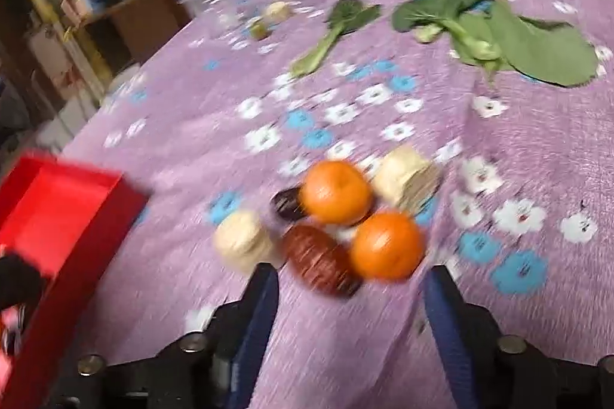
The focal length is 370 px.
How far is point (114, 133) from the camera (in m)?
0.360
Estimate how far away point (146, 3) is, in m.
1.266
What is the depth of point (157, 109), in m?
0.363
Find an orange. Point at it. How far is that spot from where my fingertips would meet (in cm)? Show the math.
Where the fingertips would meet: pixel (352, 278), depth ≈ 12.9 cm
Orange: pixel (386, 249), depth ≈ 15.8 cm
Forward = object depth - fingertip depth = 15.8 - 12.9 = 2.9 cm
Right of the fingertips ≈ 1.5 cm
Down from the fingertips ≈ -0.5 cm
Total distance = √(forward² + right² + down²) = √(2.9² + 1.5² + (-0.5)²) = 3.3 cm
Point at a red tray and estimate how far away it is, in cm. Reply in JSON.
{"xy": [64, 217], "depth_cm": 26.8}
